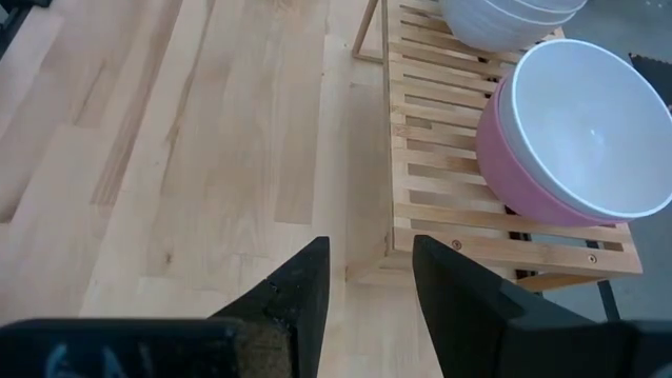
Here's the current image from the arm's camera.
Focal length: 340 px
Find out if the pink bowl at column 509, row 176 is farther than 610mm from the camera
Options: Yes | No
No
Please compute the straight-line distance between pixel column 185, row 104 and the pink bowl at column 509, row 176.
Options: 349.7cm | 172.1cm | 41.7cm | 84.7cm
41.7cm
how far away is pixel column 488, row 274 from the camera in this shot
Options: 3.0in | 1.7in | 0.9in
3.0in
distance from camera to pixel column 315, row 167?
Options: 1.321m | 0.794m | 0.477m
0.477m
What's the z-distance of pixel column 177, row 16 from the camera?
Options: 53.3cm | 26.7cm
53.3cm
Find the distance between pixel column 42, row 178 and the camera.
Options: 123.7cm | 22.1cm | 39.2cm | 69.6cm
39.2cm
